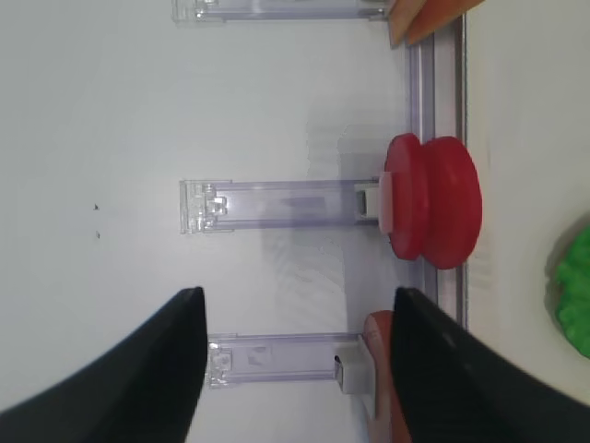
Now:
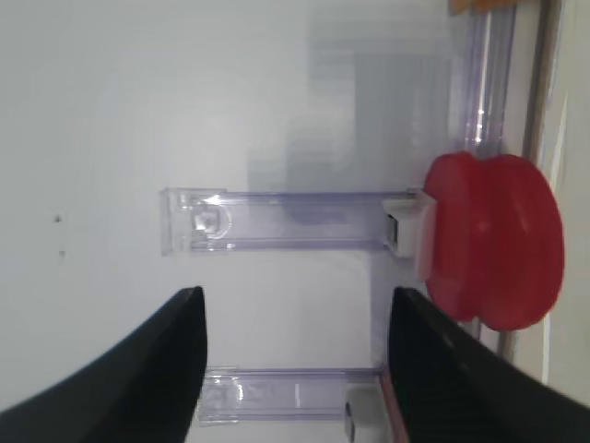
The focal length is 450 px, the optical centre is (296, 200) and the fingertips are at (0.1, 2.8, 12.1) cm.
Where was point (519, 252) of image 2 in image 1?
[450, 199]
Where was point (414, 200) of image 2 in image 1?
[377, 183]
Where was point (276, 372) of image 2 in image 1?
[273, 337]
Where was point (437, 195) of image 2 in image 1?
[391, 168]
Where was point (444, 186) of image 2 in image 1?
[395, 159]
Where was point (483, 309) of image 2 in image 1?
[429, 251]
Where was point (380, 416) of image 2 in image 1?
[364, 359]
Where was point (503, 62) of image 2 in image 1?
[433, 81]
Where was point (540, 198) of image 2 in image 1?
[463, 160]
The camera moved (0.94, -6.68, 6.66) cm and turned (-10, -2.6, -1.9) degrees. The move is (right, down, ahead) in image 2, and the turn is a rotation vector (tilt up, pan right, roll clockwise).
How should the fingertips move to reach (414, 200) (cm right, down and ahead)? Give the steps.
Match in image 1: (377, 183)
Lens distortion: small
With the camera's turn undone = (377, 183) rotated by (10, 2.6, 1.9) degrees = (402, 106)
Parallax in y = 106 - 200 = -94 px
Pixels from centre = 106 - 200 = -94 px
Depth = (focal length * move down - pixels from centre * move ahead) / parallax = (450 * (-6.68) - (-94) * 6.66) / (-94) = (-3006 - (-626.04)) / (-94) = -2379.96 / (-94) = 25.3 cm
Right of the camera = (x - centre x) * depth / focal length = (414 - 296) * 25.3 / 450 = 6.6 cm
Down from the camera = (y - centre y) * depth / focal length = (200 - 200) * 25.3 / 450 = 0.0 cm
Offset = (right, down, depth) - fingertips = (6.6, 0.0, 25.3) - (0.1, 2.8, 12.1) = (6.5, -2.8, 13.2) cm
Between the fingers? no
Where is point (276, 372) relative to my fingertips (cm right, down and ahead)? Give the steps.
Match in image 1: (273, 337)
Lens distortion: small
With the camera's turn undone = (273, 337) rotated by (10, 2.6, 1.9) degrees = (291, 254)
Parallax in y = 254 - 372 = -118 px
Pixels from centre = 254 - 200 = 54 px
Depth = (focal length * move down - pixels from centre * move ahead) / parallax = (450 * (-6.68) - 54 * 6.66) / (-118) = (-3006 - 359.64) / (-118) = -3365.64 / (-118) = 28.5 cm
Right of the camera = (x - centre x) * depth / focal length = (276 - 296) * 28.5 / 450 = -1.3 cm
Down from the camera = (y - centre y) * depth / focal length = (372 - 200) * 28.5 / 450 = 10.9 cm
Offset = (right, down, depth) - fingertips = (-1.3, 10.9, 28.5) - (0.1, 2.8, 12.1) = (-1.4, 8.1, 16.4) cm
Between the fingers? no
